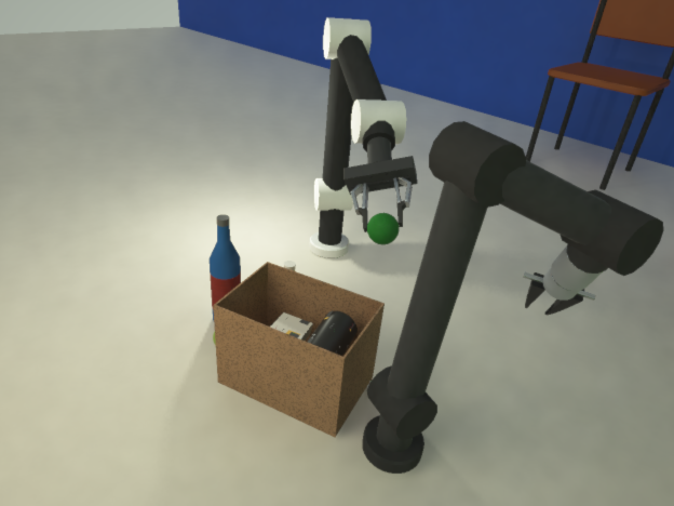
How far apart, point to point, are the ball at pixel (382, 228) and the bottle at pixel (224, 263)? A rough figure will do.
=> Approximately 0.4 meters.
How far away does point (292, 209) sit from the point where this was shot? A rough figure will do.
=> Approximately 1.9 meters.
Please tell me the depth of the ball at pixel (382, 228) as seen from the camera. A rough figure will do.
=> Approximately 1.0 meters.
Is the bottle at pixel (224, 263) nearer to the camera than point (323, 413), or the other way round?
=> Point (323, 413).
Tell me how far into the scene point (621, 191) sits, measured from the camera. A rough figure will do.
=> Approximately 2.3 meters.
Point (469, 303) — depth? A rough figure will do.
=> Approximately 1.5 meters.
